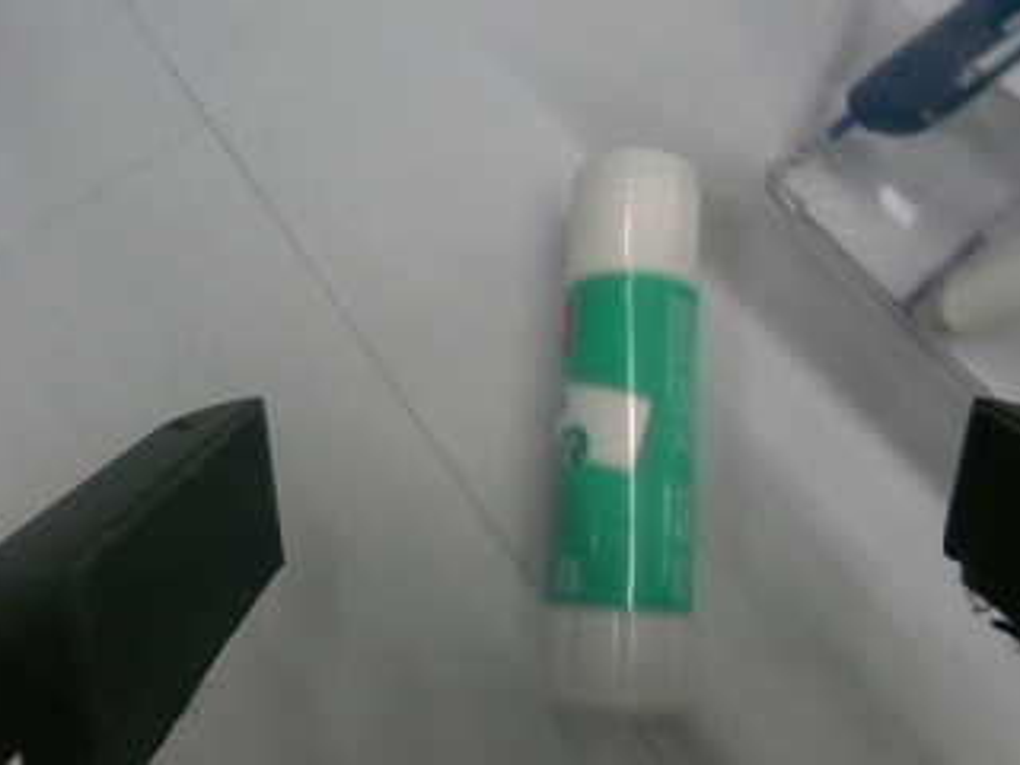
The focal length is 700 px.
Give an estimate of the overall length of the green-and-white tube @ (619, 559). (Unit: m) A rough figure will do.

0.10

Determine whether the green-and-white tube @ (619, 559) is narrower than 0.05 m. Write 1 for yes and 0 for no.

1

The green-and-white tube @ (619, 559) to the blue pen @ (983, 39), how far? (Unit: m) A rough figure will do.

0.10

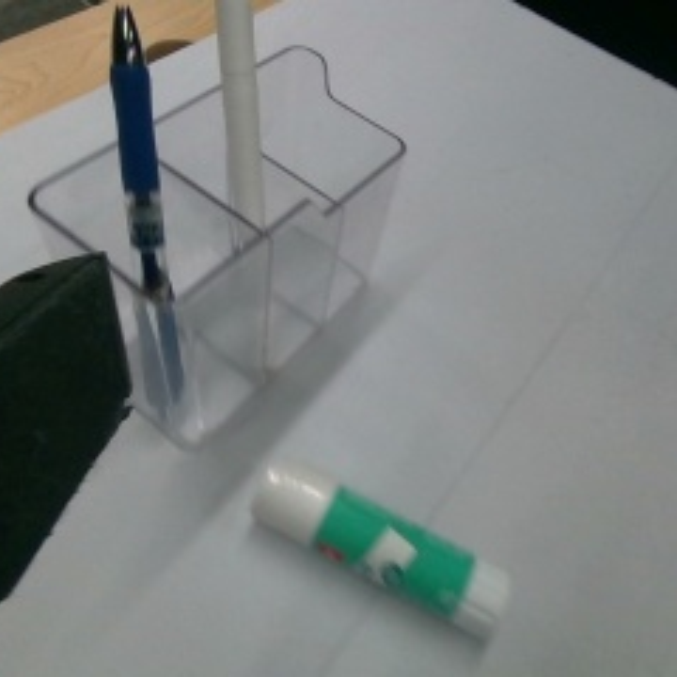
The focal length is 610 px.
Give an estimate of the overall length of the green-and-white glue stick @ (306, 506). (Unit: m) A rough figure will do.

0.10

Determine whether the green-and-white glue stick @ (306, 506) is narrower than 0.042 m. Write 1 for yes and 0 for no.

1

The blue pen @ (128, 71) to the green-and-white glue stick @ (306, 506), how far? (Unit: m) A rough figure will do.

0.15

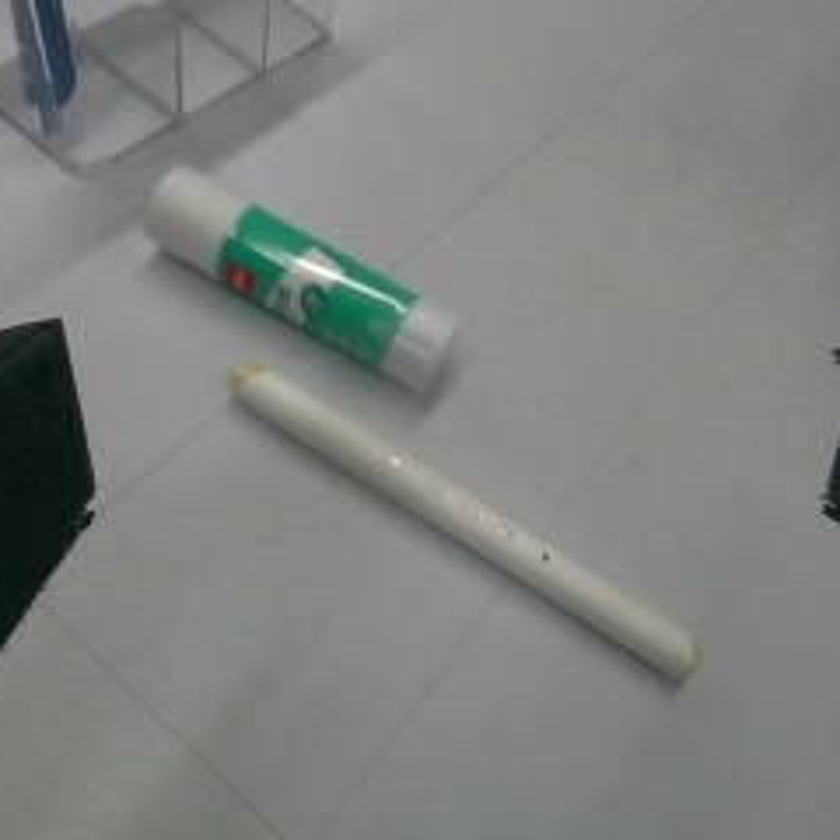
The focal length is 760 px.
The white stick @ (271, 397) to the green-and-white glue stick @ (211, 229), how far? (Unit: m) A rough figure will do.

0.05

